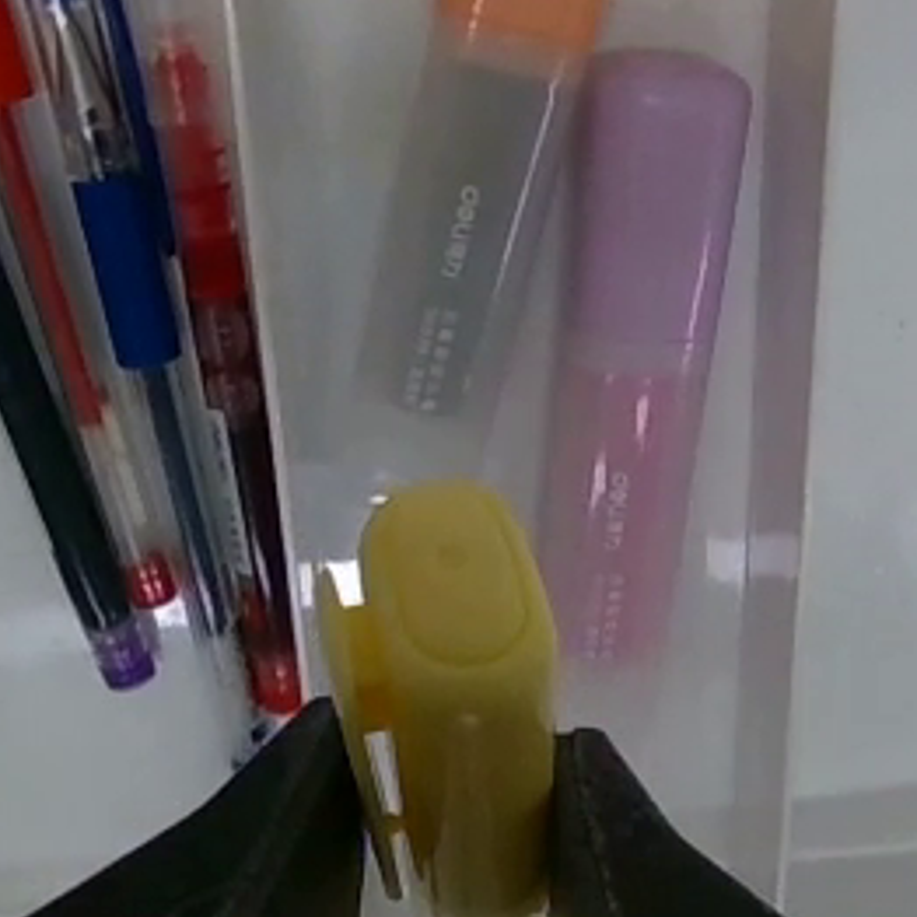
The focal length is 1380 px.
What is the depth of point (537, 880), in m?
0.14
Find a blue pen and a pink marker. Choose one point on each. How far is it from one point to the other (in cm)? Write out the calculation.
Blue pen: at (85, 61), depth ≈ 19.7 cm
Pink marker: at (670, 113), depth ≈ 19.8 cm
Gap across the image ≈ 8.5 cm
Depth gap = 19.8 - 19.7 = 0.1 cm
Total distance = √(gap across the image² + depth gap²) = √(8.5² + 0.1²) = 8.5 cm
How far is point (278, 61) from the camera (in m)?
0.20
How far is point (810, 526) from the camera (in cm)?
24.5
